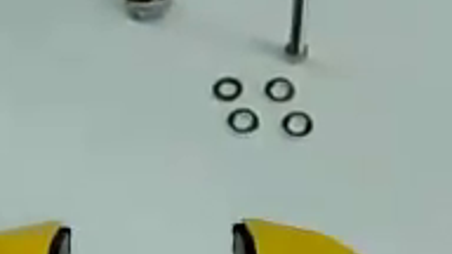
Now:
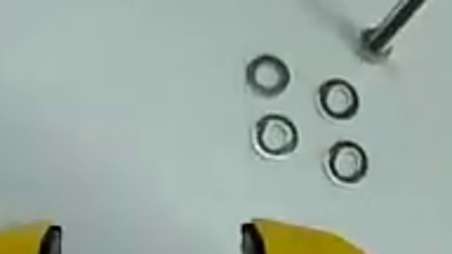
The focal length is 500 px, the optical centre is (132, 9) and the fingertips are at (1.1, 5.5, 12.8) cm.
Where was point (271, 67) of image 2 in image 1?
[229, 83]
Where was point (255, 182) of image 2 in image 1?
[233, 154]
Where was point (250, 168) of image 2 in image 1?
[228, 146]
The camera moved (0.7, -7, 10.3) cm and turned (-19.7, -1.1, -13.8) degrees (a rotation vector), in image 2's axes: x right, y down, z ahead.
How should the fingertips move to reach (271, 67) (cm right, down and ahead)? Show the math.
Same point in image 1: (229, 83)
Lens distortion: small
Corrected for the turn = (229, 83) rotated by (19.7, 1.1, 13.8) degrees = (239, -67)
Shift in y = -67 - 67 = -134 px
Pixels from centre = -67 - 9 = -76 px
Depth = (focal length · move down - pixels from centre · move ahead) / shift = (500 · (-7) - (-76) · 10.3) / (-134) = (-3500 - (-782.8)) / (-134) = -2717.2 / (-134) = 20.3 cm
Right of the camera ≈ 5.8 cm
Down from the camera ≈ 2.5 cm
From the fingertips = (right, down, depth) - fingertips = (5.8, 2.5, 20.3) - (1.1, 5.5, 12.8) = (4.7, -3.0, 7.5) cm
Between the fingers? no
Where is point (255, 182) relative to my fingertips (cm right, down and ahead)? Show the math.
Same point in image 1: (233, 154)
Lens distortion: noticeable, but triangulation still works here
Corrected for the turn = (233, 154) rotated by (19.7, 1.1, 13.8) degrees = (222, 0)
Shift in y = 0 - 182 = -182 px
Pixels from centre = 0 - 9 = -9 px
Depth = (focal length · move down - pixels from centre · move ahead) / shift = (500 · (-7) - (-9) · 10.3) / (-182) = (-3500 - (-92.7)) / (-182) = -3407.3 / (-182) = 18.7 cm
Right of the camera ≈ 4.9 cm
Down from the camera ≈ 6.9 cm
From the fingertips = (right, down, depth) - fingertips = (4.9, 6.9, 18.7) - (1.1, 5.5, 12.8) = (3.8, 1.4, 5.9) cm
Between the fingers? no
